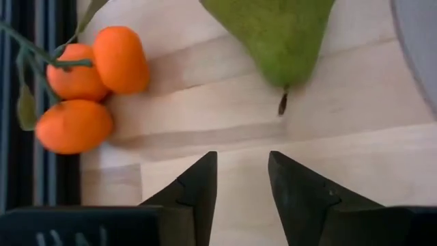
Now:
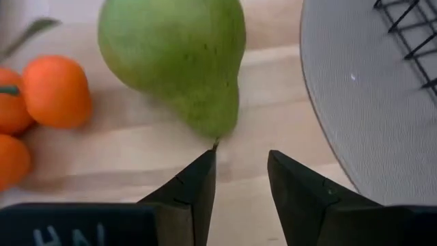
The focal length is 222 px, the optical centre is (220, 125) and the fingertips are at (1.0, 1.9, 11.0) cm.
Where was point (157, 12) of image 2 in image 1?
out of view
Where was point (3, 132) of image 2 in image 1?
[89, 99]
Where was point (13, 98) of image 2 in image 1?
[91, 69]
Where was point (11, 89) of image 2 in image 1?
[86, 62]
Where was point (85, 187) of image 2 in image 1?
[155, 145]
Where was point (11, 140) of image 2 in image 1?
[96, 106]
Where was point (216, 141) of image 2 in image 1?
[284, 96]
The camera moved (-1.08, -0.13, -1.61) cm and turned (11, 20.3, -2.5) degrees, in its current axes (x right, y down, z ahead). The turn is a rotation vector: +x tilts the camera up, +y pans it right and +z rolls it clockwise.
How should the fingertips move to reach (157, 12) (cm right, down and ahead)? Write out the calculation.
Same point in image 1: out of view, so can't triangulate
Estimated depth ≈ 10.1 cm
Right of the camera = (x - centre x) * depth / focal length = (157 - 220) * 10.1 / 222 = -2.9 cm
Down from the camera = (y - centre y) * depth / focal length = (12 - 125) * 10.1 / 222 = -5.1 cm
From the fingertips = (right, down, depth) - fingertips = (-2.9, -5.1, 10.1) - (1.0, 1.9, 11.0) = (-3.9, -7.0, -0.9) cm
Between the fingers? no
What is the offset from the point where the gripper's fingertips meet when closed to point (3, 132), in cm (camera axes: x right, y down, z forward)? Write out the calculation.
Same point in image 1: (89, 99)
Lens distortion: small
Corrected for the turn = (89, 99) rotated by (-11, -20.3, 2.5) degrees = (-50, 131)
Disparity in x = -50 - 3 = -53 px
Pixels from centre = -50 - 220 = -270 px
Depth = (focal length * move right - pixels from centre * move ahead) / disparity = (222 * (-1.08) - (-270) * (-1.61)) / (-53) = (-239.76 - 434.7) / (-53) = -674.46 / (-53) = 12.7 cm
Right of the camera ≈ -12.6 cm
Down from the camera ≈ 0.4 cm
From the fingertips = (right, down, depth) - fingertips = (-12.6, 0.4, 12.7) - (1.0, 1.9, 11.0) = (-13.6, -1.5, 1.7) cm
Between the fingers? no
